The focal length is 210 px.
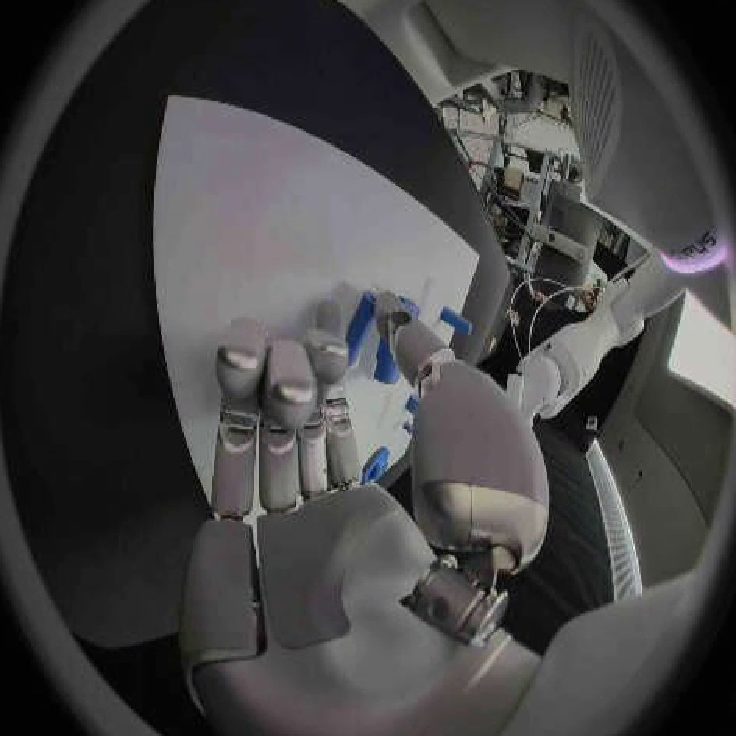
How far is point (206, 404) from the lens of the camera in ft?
0.33

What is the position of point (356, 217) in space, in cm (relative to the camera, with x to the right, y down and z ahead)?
(-0.7, -7.7, 12.0)

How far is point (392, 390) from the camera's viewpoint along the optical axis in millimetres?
264

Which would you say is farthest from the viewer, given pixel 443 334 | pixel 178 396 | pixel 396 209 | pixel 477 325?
pixel 477 325

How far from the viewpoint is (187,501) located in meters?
0.11

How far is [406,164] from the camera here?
0.417 ft

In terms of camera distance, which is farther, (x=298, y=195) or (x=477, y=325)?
(x=477, y=325)

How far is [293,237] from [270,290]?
2.6 cm

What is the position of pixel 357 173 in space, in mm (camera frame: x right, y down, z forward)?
(-6, -94, 105)

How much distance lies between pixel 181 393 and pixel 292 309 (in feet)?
0.25

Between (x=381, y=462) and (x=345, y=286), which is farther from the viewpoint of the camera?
(x=381, y=462)

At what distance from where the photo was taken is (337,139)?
0.09 meters

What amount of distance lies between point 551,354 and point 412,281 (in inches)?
13.39

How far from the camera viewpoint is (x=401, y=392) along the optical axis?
0.940 ft

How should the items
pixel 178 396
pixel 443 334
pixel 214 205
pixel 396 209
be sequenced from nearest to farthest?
1. pixel 214 205
2. pixel 178 396
3. pixel 396 209
4. pixel 443 334

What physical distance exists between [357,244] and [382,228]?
2.4cm

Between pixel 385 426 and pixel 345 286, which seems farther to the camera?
pixel 385 426

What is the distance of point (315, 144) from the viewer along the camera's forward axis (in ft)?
0.27

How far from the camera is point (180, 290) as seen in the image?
69 millimetres

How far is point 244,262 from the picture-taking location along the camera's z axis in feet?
0.28

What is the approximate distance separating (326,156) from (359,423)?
21.0 cm

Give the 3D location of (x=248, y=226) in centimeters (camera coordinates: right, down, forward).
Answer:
(-5.6, -5.4, 8.1)
